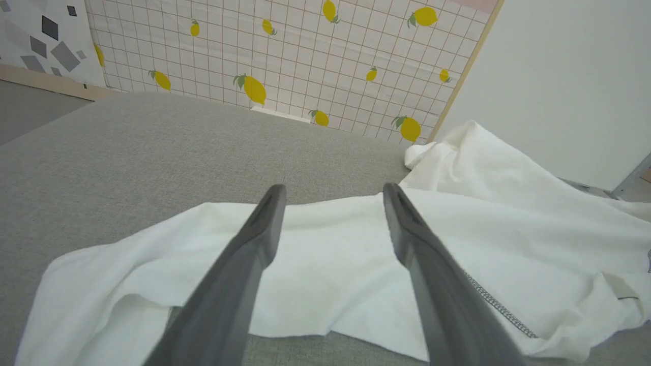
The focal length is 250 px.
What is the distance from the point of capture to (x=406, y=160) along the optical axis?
377 millimetres

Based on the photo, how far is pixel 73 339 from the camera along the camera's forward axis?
0.138 metres

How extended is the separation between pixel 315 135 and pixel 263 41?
57.0 cm

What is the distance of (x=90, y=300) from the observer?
0.154m

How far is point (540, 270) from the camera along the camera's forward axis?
0.248 metres

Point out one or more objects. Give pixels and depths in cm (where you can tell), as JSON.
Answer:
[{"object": "garment", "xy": [508, 223]}, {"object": "lemon-patterned tiled wall", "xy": [285, 50], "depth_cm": 81.7}]

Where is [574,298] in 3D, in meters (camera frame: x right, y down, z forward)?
(0.240, 0.121, 0.229)

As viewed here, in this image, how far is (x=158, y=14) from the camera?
0.776m

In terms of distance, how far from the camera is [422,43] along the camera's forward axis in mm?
778

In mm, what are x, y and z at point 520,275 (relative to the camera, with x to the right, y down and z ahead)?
(193, 100, 242)

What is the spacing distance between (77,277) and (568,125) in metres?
1.525

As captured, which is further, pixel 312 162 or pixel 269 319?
pixel 312 162

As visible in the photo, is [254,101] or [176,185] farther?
[254,101]

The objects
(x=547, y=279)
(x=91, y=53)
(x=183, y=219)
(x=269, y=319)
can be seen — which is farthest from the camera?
(x=91, y=53)

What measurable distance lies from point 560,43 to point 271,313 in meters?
1.253

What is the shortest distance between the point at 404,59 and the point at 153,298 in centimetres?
87.2

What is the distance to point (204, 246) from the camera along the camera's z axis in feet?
0.672

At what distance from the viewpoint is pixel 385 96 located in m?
0.882
